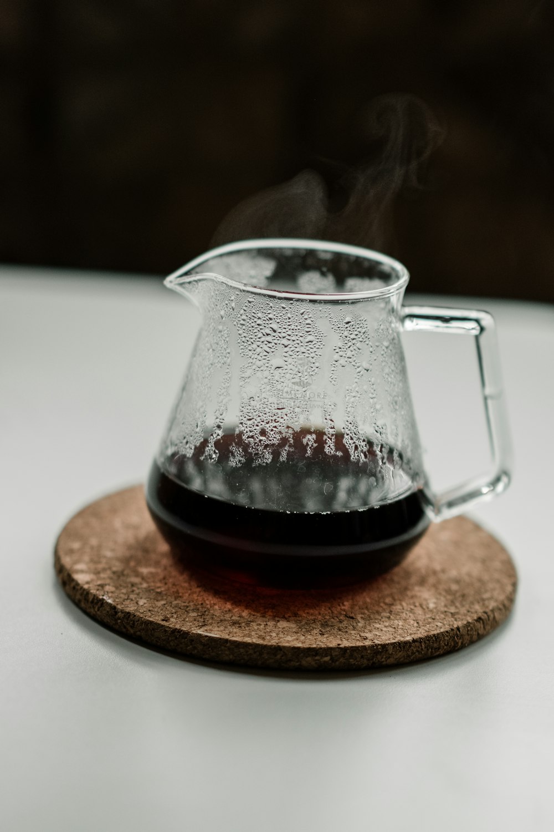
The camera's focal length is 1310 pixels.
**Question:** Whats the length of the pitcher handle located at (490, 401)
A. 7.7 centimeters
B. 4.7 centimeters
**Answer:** A. 7.7 centimeters

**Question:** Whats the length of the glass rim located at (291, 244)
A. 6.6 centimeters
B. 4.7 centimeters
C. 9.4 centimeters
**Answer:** C. 9.4 centimeters

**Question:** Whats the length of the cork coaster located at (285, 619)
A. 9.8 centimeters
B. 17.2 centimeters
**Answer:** B. 17.2 centimeters

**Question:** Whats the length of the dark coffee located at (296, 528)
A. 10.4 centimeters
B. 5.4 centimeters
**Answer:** A. 10.4 centimeters

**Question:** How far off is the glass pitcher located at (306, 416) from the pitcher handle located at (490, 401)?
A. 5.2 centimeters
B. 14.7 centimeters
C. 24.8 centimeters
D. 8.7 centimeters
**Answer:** D. 8.7 centimeters

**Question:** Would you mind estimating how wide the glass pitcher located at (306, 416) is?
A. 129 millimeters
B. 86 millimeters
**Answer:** A. 129 millimeters

